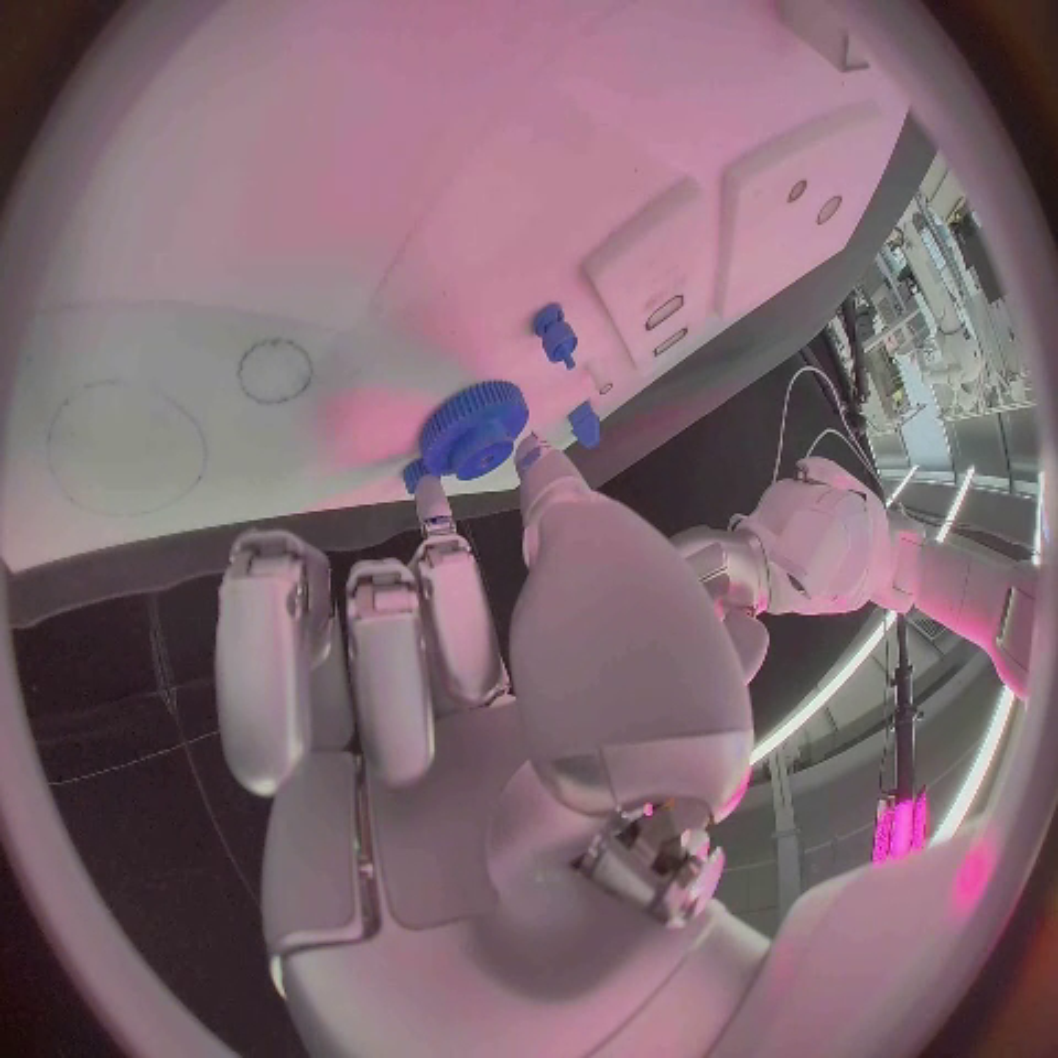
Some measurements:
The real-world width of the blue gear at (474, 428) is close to 2 inches.
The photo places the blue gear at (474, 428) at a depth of 6 inches.
